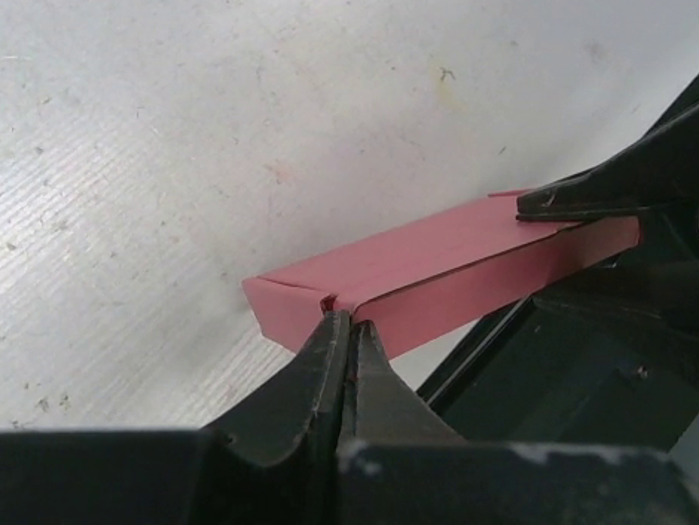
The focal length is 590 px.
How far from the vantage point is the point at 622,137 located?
13.01 inches

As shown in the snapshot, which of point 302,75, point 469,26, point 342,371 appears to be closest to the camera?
point 342,371

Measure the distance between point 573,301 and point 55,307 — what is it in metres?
0.197

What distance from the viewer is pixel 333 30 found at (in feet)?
0.895

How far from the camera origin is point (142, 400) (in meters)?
0.249

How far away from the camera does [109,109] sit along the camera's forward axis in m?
0.243

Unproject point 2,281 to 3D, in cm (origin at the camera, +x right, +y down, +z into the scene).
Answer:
(-13.6, 0.8, 23.1)

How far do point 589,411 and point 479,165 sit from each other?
15.2 cm

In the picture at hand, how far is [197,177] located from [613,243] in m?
0.169

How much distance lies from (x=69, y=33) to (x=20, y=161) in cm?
5.5

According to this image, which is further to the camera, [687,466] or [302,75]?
[687,466]

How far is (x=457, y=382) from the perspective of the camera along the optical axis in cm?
29.8

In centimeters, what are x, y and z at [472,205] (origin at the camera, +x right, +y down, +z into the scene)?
(5.9, -2.7, 27.9)

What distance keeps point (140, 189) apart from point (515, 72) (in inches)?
7.79

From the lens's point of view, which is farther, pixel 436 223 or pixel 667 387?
pixel 667 387

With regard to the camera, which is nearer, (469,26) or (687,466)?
(469,26)

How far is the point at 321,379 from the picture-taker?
99mm

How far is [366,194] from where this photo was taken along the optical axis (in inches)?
11.02

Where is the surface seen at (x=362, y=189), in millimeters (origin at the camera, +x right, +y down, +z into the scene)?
(6, -35, 279)

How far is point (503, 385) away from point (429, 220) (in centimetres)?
10.4

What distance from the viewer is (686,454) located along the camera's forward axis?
13.87 inches

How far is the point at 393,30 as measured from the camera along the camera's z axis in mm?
283

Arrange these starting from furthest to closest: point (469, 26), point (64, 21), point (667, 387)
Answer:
point (667, 387), point (469, 26), point (64, 21)
